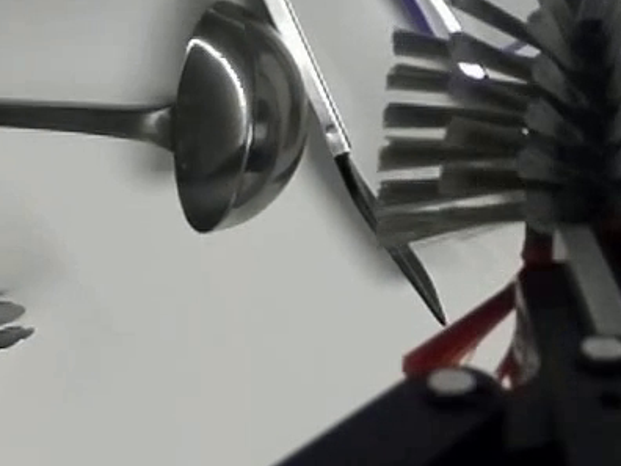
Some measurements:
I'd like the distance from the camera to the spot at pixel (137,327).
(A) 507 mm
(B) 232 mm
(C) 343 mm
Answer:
A
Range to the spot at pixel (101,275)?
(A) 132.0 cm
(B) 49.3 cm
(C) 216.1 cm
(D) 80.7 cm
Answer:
B
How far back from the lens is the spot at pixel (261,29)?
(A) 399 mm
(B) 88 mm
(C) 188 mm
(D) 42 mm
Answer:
A
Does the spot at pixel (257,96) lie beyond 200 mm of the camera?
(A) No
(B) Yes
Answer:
B
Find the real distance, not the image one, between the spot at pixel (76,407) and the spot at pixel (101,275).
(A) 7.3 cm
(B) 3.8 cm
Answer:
A
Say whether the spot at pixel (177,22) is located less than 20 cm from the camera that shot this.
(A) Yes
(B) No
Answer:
B
